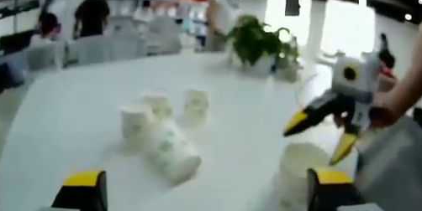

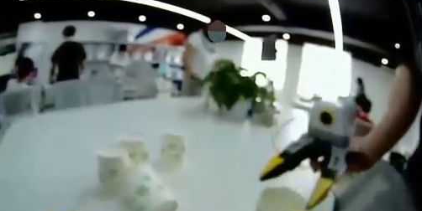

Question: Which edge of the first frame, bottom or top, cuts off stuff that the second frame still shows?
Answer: Top

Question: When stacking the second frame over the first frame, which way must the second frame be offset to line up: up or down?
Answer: Up

